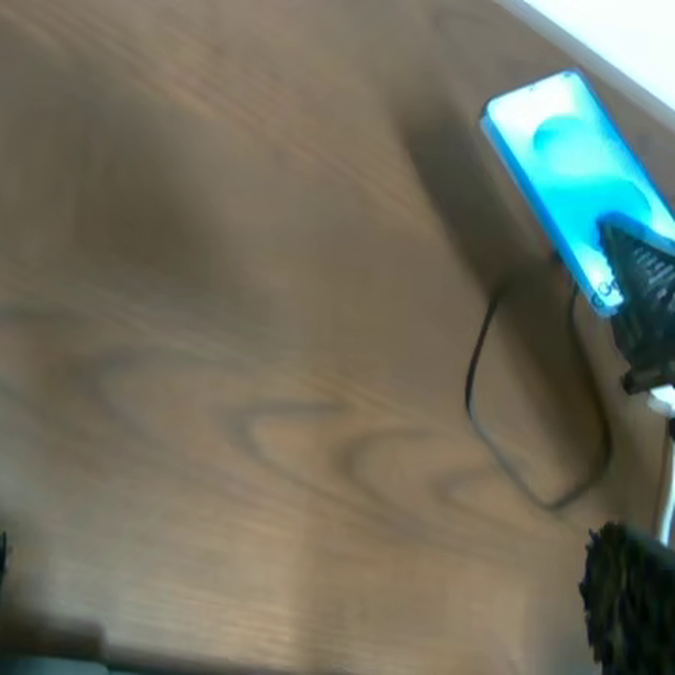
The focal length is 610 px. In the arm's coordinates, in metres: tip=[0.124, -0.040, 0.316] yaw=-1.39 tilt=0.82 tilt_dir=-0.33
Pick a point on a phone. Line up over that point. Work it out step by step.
Phone: pixel (570, 160)
Going straight down, the gripper lands at: (45, 497)
Gap right in the image ≈ 0.270 m
Gap up in the image ≈ 0.210 m
Image right, in the arm's axes = (cos(yaw), sin(yaw)) = (cos(-1.39), sin(-1.39)) = (0.180, -0.984)
Image up, in the arm's axes = (-sin(yaw), cos(yaw)) = (0.984, 0.180)
Move = gap right * image right + gap up * image up = 0.270 * (0.180, -0.984) + 0.210 * (0.984, 0.180) = (0.255, -0.228) m
Target = tip + move = (0.124, -0.040) + (0.255, -0.228) = (0.379, -0.268) m
Distance to move = sqrt(0.255^2 + (-0.228)^2) = 0.342 m
Lined up before the move (within 0.02 m)? 0.342 >= 0.02, so no
